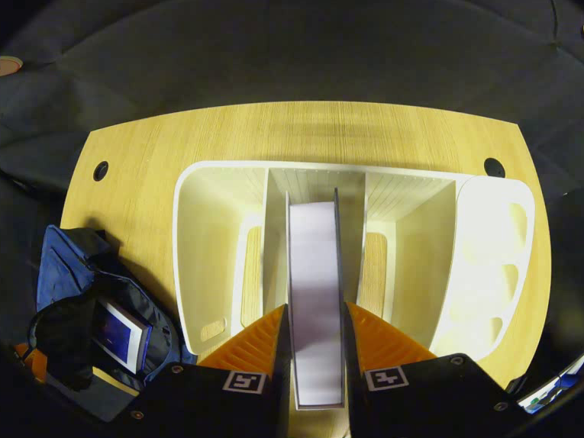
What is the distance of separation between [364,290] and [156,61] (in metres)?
0.471

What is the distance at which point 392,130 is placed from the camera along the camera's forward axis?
0.376 metres

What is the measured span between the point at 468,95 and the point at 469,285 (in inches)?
14.07

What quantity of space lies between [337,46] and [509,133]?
43.4cm

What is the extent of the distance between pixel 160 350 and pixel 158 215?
0.271 metres

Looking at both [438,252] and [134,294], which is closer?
[438,252]

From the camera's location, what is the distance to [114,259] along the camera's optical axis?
1.195ft

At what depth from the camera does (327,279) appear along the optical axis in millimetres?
145

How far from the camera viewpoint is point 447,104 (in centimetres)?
34.7

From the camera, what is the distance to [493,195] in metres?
0.170

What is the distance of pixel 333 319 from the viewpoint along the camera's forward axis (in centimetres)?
13.6

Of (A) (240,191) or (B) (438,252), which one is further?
(A) (240,191)

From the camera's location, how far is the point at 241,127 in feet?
1.328

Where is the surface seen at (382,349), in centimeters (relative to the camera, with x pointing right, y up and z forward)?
(3.9, -6.8, 9.2)

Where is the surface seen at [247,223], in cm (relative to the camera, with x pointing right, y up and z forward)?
(-6.3, -0.7, 35.0)

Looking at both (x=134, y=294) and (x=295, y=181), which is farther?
(x=134, y=294)

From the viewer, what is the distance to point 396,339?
3.89 inches
